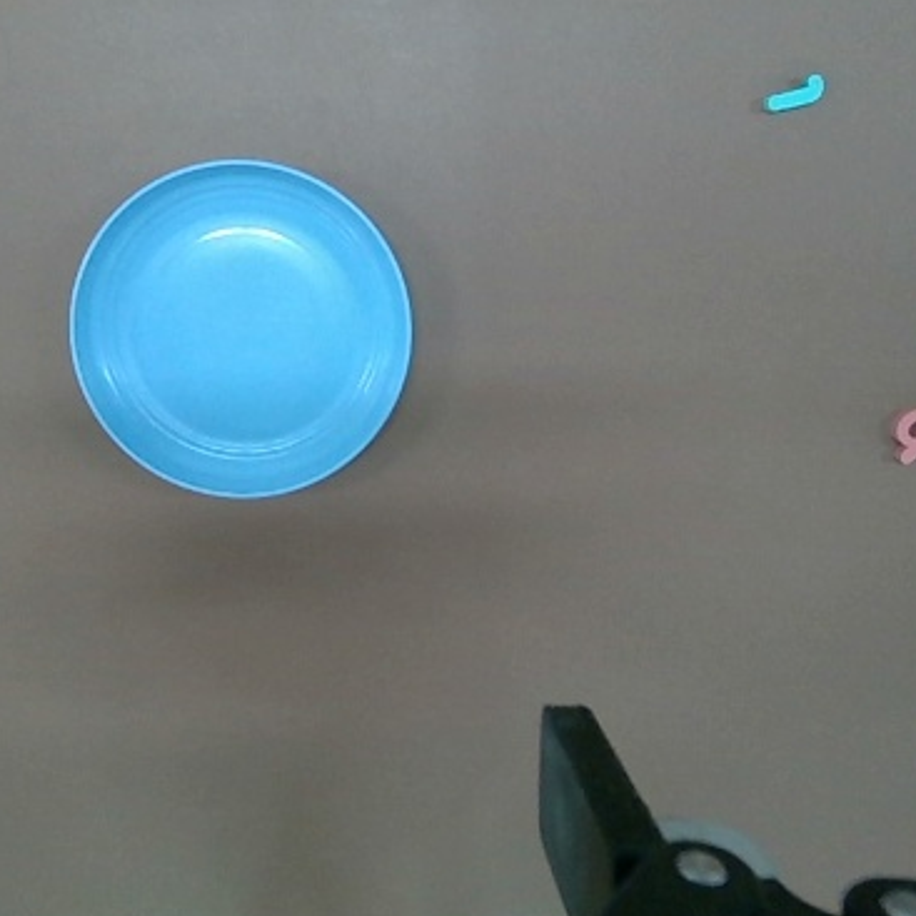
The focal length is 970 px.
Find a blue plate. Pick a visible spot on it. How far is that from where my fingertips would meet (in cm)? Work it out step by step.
Where the fingertips would meet: pixel (259, 726), depth: about 16.4 cm
Blue plate: pixel (243, 313), depth: about 57.4 cm
Ahead = object depth - fingertip depth = 57.4 - 16.4 = 41.0 cm
Right of the fingertips: about -3.5 cm
Down from the fingertips: about -9.0 cm
Distance = sqrt(ahead^2 + right^2 + down^2) = sqrt(41.0^2 + (-3.5)^2 + (-9.0)^2) = 42.1 cm
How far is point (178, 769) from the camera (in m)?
0.634
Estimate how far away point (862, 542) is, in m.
0.601
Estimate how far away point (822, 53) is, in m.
0.549
